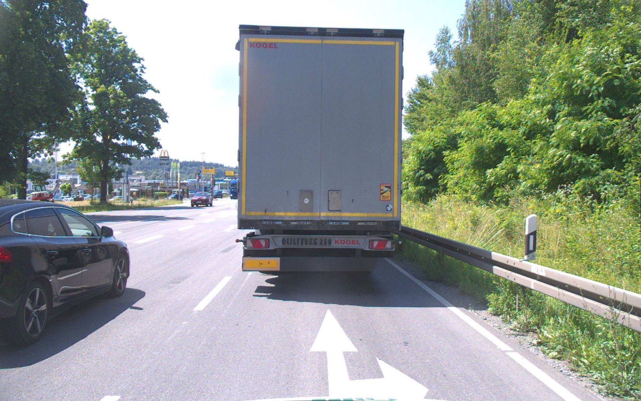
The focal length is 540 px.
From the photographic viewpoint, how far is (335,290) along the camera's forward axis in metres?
8.52

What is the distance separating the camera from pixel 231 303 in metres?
7.69

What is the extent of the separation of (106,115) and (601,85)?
50.4 meters

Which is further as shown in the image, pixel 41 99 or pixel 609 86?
pixel 41 99

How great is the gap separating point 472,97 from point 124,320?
107 feet

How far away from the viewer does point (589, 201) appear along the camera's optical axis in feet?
45.2

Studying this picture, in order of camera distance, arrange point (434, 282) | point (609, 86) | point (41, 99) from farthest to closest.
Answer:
1. point (41, 99)
2. point (609, 86)
3. point (434, 282)

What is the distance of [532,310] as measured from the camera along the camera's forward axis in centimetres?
658

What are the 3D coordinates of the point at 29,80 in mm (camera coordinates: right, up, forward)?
(-16400, 6184, 29840)

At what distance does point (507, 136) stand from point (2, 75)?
2659 cm

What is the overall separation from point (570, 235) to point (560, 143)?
5.50m

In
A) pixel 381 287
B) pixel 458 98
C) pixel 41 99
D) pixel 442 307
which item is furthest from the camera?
pixel 458 98

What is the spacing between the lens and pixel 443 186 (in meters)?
28.5

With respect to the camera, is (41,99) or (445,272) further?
(41,99)

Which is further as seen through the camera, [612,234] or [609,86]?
[609,86]

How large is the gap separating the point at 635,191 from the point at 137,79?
5135cm

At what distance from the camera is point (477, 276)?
9.06 metres

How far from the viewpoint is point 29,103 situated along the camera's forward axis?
97.5ft

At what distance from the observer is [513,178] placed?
64.3ft

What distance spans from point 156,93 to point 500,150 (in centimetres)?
4104

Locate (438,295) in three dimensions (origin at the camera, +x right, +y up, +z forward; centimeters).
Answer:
(177, -148, 847)

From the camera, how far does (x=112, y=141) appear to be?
57390 mm

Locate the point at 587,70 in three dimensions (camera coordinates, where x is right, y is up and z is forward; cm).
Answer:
(705, 327, 1452)
